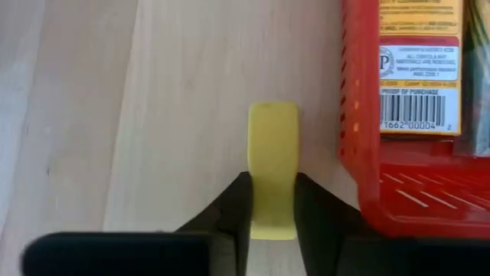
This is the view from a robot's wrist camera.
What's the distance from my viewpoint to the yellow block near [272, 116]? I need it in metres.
0.103
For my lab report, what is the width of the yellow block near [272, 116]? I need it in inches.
0.8
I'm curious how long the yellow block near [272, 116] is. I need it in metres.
0.055
